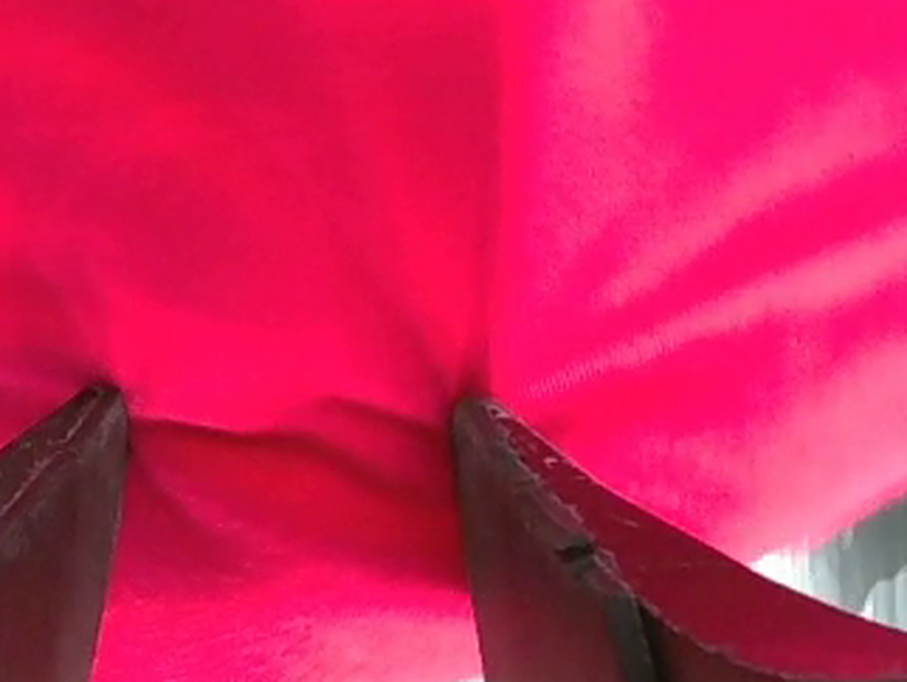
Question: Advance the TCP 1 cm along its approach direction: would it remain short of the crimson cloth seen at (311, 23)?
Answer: yep

